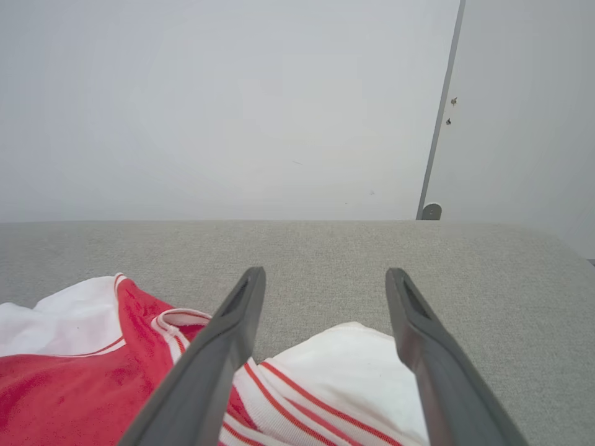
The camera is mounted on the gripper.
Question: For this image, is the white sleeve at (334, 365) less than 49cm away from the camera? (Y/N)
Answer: Y

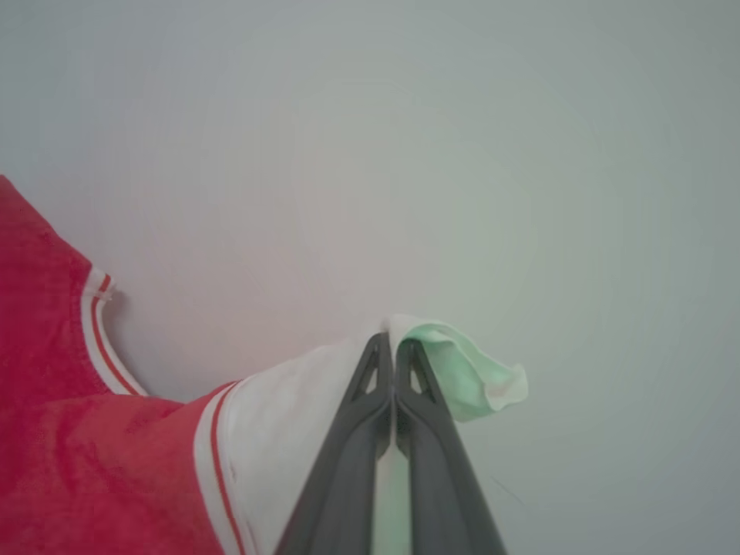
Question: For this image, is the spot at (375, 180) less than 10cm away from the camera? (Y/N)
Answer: N

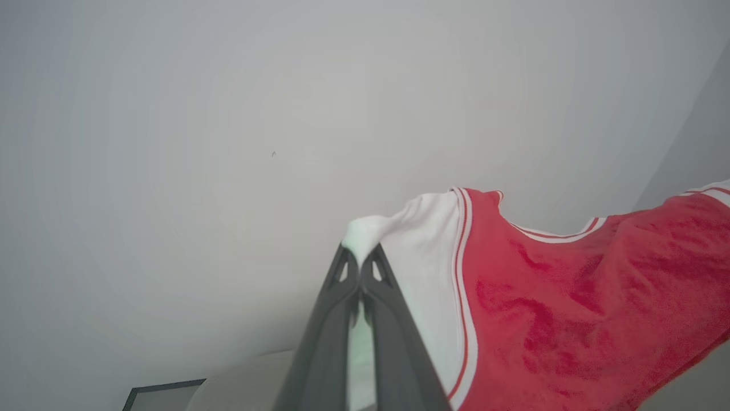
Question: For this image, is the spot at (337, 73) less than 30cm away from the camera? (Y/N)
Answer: N

